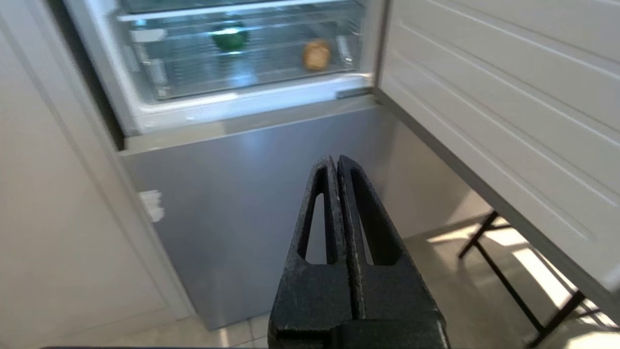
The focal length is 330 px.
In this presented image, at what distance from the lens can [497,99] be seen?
44.8cm

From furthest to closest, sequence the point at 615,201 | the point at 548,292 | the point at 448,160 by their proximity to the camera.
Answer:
the point at 548,292 > the point at 448,160 > the point at 615,201

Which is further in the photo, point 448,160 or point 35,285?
point 35,285

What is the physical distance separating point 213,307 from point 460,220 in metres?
1.02

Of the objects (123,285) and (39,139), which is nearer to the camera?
(39,139)

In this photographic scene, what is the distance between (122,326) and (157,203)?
2.123ft

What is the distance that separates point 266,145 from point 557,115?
51.3 centimetres

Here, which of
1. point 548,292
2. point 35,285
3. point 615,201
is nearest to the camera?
point 615,201

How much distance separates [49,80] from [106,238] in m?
0.42

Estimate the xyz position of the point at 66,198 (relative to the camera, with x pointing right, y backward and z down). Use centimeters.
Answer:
(-55.4, -73.7, 5.4)

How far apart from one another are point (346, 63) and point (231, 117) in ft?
0.96

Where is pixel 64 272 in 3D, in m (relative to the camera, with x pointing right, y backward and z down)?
(-0.655, -0.865, 0.262)

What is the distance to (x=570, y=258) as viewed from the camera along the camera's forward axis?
0.40 m

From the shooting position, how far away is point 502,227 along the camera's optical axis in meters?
1.24

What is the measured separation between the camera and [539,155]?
16.18 inches

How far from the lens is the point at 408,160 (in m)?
0.95

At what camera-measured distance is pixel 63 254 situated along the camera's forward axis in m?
0.82

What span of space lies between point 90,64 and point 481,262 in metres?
1.44

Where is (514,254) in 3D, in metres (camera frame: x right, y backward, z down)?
(0.846, -1.374, 0.331)

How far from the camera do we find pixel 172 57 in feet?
2.08

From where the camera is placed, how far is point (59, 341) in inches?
39.66

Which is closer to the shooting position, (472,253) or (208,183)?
(208,183)

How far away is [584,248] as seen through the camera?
0.39 metres
